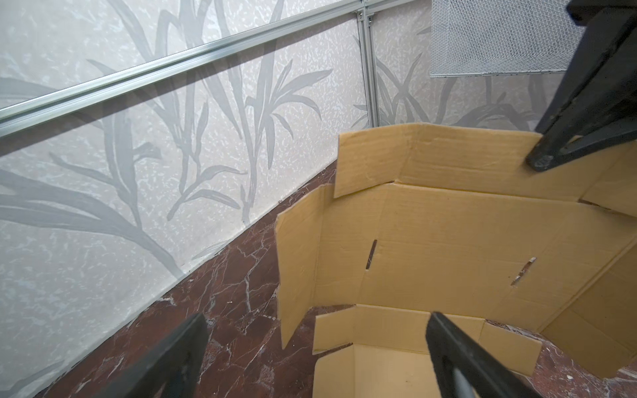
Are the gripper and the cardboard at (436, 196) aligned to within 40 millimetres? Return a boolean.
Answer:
False
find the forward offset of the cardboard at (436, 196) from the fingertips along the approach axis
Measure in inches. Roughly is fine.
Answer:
About 3 inches.
